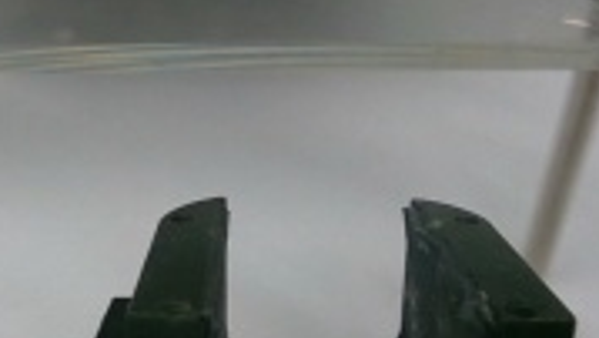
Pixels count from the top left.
<question>Which one is closer up, pixel <195, 309> or pixel <356, 329>? Reply in plain English.</question>
<answer>Pixel <195, 309>, I think.</answer>
<question>how far apart pixel <8, 316> and pixel <550, 276>
Reply in plain English.</question>
<answer>roughly 12.5 centimetres</answer>
<question>Compute the depth of pixel <376, 225> in camera coordinates. Reply in plain English.</question>
<answer>It's about 17.9 centimetres away.</answer>
<question>Report the depth value at pixel <8, 316>. Reply in plain English.</question>
<answer>Maybe 16.4 centimetres.</answer>
